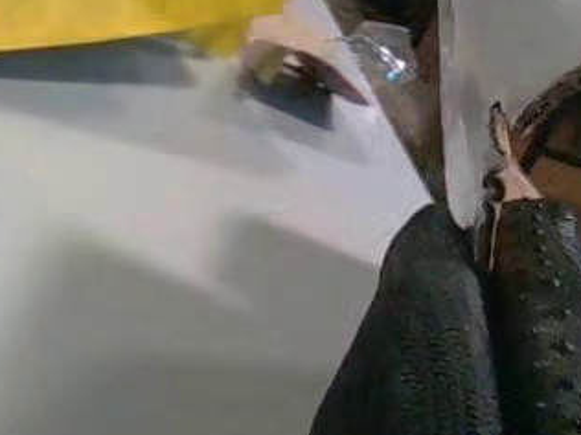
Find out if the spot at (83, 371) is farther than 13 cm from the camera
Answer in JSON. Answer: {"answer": true}
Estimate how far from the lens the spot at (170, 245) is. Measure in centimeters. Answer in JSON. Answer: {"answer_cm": 21.7}
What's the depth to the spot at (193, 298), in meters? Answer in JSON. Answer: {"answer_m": 0.201}
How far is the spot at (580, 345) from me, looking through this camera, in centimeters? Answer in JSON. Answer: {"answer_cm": 6.3}
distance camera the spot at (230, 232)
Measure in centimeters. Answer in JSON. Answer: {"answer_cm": 23.5}
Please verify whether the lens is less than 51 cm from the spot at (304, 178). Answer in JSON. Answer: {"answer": true}
